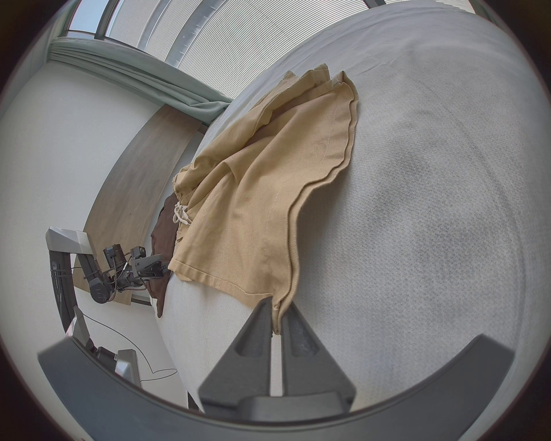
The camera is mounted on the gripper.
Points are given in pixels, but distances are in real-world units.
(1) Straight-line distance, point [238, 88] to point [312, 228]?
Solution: 53.4 inches
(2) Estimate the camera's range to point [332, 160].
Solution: 3.9 inches
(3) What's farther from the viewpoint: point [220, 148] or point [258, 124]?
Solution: point [220, 148]
